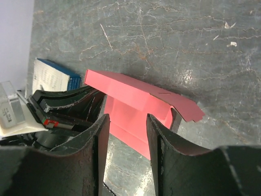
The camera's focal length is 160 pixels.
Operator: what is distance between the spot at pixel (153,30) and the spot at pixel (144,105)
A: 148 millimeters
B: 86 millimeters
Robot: A
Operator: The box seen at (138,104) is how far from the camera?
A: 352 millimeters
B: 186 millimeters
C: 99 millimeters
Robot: B
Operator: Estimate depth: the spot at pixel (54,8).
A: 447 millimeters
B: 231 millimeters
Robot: A
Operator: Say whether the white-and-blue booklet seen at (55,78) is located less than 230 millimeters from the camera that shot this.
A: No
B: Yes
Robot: A
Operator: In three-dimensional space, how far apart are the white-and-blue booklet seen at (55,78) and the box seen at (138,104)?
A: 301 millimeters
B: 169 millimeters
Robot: A
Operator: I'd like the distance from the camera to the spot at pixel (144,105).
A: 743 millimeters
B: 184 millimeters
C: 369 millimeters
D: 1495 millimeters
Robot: B
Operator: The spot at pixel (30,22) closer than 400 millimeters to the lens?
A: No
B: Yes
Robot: A
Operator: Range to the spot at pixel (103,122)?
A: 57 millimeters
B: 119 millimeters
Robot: B
